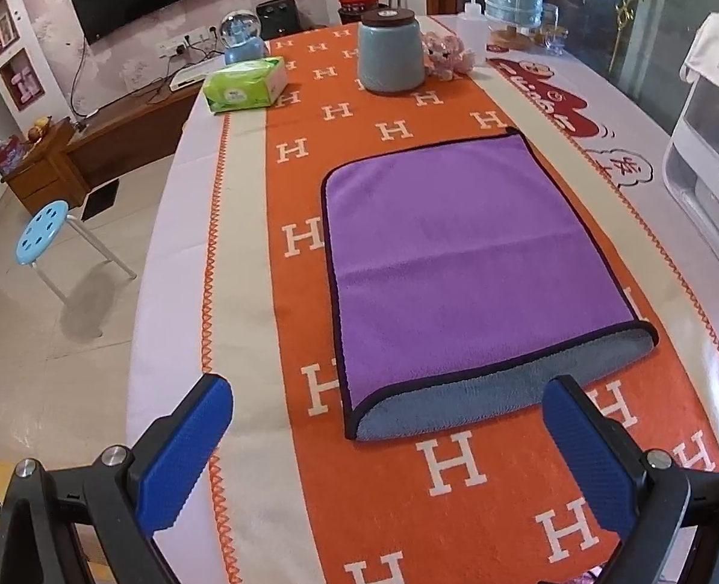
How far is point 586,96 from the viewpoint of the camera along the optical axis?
0.538m

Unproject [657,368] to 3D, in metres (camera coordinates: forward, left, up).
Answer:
(0.269, -0.288, -0.080)

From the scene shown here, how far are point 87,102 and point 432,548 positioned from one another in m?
2.856

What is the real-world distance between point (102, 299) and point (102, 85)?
4.898ft

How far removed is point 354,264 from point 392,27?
15.62 inches

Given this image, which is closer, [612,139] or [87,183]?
[612,139]

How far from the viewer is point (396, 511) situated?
250 mm

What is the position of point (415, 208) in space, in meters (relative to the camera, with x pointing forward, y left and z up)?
(0.408, -0.062, 0.094)

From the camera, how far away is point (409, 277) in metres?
0.359

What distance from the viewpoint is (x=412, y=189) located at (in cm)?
42.4

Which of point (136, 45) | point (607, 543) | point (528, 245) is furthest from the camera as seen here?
point (136, 45)

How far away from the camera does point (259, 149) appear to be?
52.3 centimetres

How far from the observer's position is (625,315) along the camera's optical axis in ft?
0.989

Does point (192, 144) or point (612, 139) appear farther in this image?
point (192, 144)

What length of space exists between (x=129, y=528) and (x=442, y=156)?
485 millimetres

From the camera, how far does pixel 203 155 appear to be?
0.539m

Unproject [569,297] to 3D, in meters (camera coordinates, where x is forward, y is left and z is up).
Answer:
(0.324, -0.206, -0.007)

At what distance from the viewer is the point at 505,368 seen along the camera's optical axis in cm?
28.6

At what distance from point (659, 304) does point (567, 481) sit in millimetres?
219

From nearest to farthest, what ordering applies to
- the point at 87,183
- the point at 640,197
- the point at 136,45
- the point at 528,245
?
the point at 528,245 → the point at 640,197 → the point at 136,45 → the point at 87,183

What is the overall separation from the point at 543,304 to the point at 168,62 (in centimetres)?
244.9

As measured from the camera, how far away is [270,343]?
1.126 feet

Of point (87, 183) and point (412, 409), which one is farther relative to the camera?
point (87, 183)
